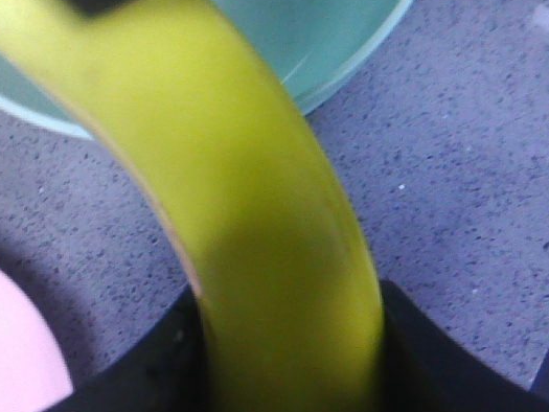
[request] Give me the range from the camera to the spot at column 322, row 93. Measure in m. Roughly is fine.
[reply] 0.17 m
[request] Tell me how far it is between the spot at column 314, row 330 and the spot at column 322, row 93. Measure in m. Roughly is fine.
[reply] 0.10 m
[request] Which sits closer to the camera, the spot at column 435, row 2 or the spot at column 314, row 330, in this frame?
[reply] The spot at column 314, row 330
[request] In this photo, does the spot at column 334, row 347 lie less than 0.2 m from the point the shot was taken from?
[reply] Yes
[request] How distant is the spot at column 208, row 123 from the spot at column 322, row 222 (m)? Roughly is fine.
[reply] 0.03 m
